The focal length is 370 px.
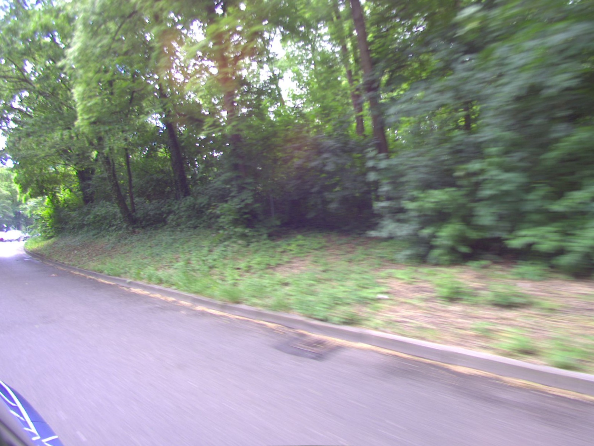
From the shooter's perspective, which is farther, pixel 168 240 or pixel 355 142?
pixel 168 240

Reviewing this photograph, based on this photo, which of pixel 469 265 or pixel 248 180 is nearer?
pixel 469 265

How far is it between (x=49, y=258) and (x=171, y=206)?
562 cm

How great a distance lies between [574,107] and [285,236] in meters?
8.06

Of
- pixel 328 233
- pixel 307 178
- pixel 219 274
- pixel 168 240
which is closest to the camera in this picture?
pixel 219 274

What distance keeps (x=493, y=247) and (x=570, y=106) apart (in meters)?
2.77

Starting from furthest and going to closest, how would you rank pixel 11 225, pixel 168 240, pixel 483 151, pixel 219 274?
pixel 11 225, pixel 168 240, pixel 219 274, pixel 483 151

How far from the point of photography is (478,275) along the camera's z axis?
5.59 meters

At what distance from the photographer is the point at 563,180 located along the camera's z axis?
5534mm

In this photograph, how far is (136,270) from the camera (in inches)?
397

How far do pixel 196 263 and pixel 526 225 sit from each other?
24.5ft

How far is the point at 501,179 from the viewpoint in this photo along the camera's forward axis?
20.9 ft

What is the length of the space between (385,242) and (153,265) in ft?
21.6

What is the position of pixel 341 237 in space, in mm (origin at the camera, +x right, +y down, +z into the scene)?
(1289, 400, 10642)

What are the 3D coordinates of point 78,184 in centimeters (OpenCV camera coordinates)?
(-1392, -237, 2436)

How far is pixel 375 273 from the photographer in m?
6.87

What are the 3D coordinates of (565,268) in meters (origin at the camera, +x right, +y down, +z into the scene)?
(3.94, 0.65, 5.25)

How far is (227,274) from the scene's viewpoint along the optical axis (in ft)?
26.9

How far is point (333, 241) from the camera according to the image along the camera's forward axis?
33.7ft

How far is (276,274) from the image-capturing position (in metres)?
8.00

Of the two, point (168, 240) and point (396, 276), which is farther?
point (168, 240)

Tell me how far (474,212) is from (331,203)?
421cm

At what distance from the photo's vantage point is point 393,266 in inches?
274
